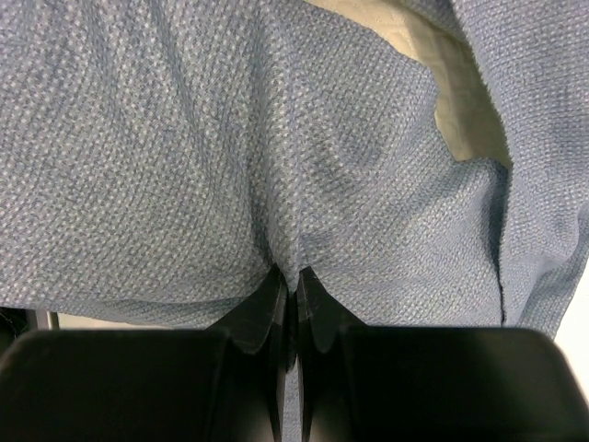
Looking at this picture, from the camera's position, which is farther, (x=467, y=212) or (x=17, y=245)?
(x=467, y=212)

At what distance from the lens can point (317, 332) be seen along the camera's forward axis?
0.078 m

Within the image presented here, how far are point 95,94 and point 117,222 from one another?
0.046 meters

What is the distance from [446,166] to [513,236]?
5.4 centimetres

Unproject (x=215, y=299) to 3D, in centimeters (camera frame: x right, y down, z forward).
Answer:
(-3.3, 3.4, 15.3)

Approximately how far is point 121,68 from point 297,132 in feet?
0.216

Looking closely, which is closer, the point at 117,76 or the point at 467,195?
the point at 117,76

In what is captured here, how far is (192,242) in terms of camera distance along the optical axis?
5.64 inches

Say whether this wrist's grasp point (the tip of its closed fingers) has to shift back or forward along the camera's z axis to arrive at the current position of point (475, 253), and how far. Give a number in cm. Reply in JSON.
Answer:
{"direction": "forward", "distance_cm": 4.0}

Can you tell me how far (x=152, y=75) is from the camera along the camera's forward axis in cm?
12.7

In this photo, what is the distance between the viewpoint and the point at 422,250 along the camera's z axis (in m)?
0.171

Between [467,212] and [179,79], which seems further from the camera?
[467,212]

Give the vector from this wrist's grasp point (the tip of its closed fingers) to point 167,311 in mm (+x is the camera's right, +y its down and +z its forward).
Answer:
(-53, 18, 2)

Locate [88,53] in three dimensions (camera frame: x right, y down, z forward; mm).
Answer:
(-70, -57, 122)

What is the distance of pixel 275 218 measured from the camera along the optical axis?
5.40 inches

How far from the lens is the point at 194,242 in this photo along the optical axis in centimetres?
14.3

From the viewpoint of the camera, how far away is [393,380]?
3.3 centimetres

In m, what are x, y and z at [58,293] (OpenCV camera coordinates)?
(-0.088, 0.027, 0.133)

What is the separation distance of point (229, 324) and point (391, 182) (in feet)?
0.346

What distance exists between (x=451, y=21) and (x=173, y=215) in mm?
146

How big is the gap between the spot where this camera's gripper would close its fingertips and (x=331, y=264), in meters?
0.018

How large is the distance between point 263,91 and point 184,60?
0.030m

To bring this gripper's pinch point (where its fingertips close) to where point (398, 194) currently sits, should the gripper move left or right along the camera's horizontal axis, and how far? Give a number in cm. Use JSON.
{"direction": "right", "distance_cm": 4.7}

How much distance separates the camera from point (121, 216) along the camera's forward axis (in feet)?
0.444

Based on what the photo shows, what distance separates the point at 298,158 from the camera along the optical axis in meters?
0.138
